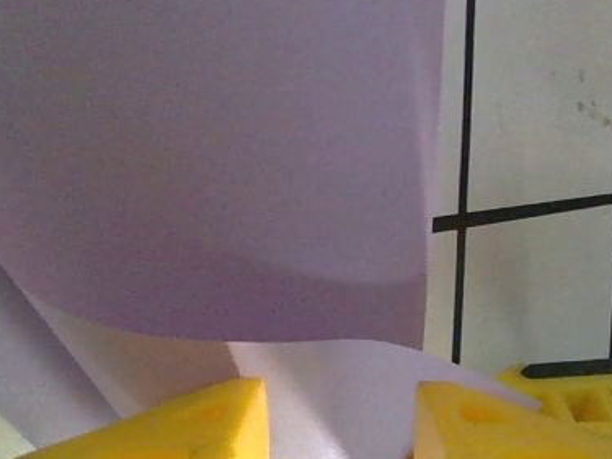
To aim at the lilac paper at (204, 121), where should the TCP go, across and up or down (centimeters)? Move the gripper 2.3cm to the left and 3.1cm up.
Along the gripper's pointing direction, would the lilac paper at (204, 121) lie beyond a 2cm advance? yes
